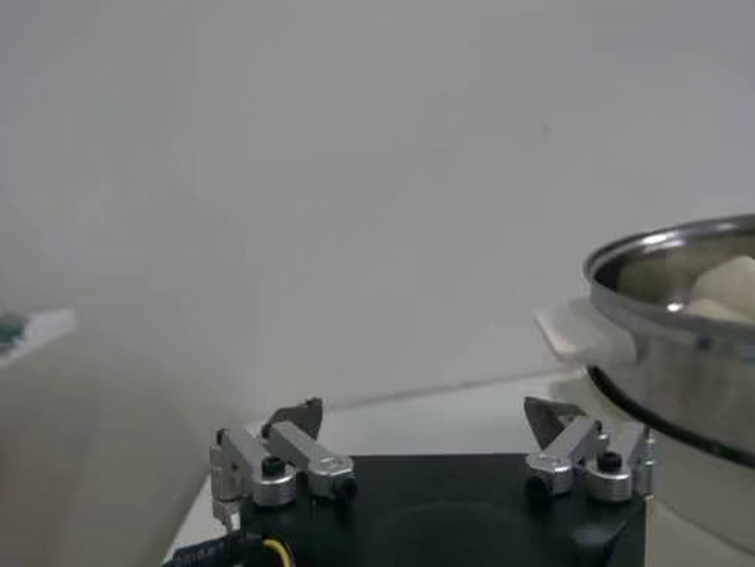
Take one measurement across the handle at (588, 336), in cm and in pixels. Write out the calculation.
True size ≈ 4.2 cm
Opposite edges: (551, 349), (618, 326)
Size in pixels = sqrt((618 - 551)^2 + (349 - 326)^2) = 71 px
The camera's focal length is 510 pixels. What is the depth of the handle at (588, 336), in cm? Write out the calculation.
Distance = focal length * true size / size in pixels = 510 * 4.2 / 71 = 30.2 cm
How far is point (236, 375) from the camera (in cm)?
68.2
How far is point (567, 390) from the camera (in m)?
0.361
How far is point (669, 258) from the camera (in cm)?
42.9
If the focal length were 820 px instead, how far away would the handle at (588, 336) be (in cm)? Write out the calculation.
Distance = focal length * true size / size in pixels = 820 * 4.2 / 71 = 48.5 cm
